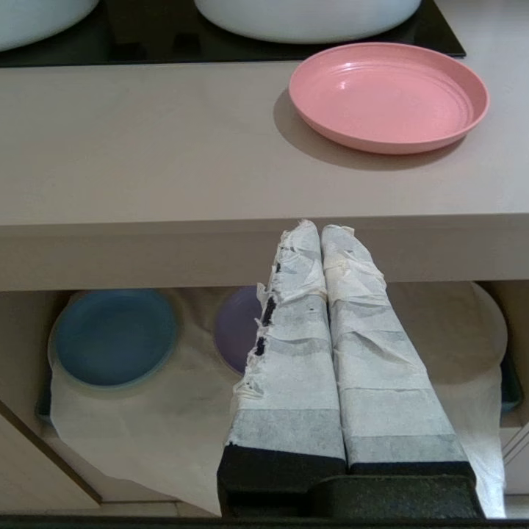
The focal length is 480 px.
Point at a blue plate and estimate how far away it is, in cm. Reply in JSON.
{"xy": [117, 328], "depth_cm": 82.9}
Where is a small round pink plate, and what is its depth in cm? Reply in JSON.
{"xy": [385, 96], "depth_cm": 52.1}
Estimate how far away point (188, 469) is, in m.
0.745
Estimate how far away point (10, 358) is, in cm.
69.0
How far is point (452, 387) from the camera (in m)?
0.771
